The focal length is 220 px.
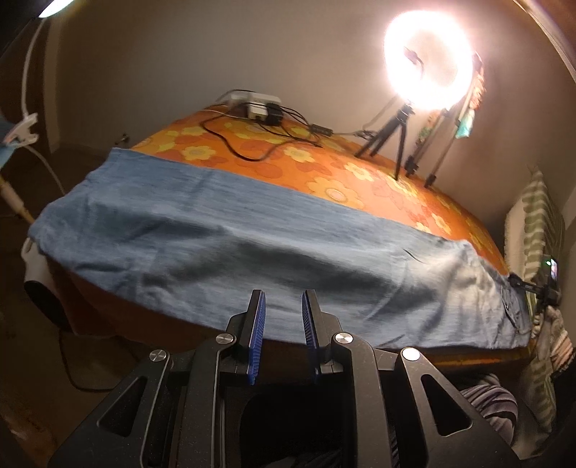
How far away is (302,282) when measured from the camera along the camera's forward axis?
7.78 inches

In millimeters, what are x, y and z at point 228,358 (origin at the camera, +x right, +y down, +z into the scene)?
(-20, 42, 68)

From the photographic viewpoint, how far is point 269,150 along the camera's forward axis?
39.1 centimetres

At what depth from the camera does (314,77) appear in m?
0.51

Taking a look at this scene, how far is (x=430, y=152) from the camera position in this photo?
1.741 feet

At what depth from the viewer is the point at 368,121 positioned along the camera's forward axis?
0.56 meters

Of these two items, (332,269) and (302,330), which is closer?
(302,330)

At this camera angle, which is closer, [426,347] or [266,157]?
[426,347]

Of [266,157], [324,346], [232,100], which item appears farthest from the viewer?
[232,100]

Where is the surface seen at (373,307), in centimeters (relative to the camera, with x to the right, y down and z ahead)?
(8.8, 6.5, 19.6)

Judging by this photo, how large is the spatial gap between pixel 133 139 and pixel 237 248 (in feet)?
3.09

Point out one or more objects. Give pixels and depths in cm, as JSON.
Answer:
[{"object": "tripod", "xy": [401, 117], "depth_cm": 41.2}, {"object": "orange flowered table", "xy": [324, 169], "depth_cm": 39.2}]

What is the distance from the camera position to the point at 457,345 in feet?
0.59

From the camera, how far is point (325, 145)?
1.617 ft

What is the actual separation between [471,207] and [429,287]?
2.257 feet

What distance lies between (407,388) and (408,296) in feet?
0.61

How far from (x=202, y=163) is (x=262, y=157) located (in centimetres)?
10.6

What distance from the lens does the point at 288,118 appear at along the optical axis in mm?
582
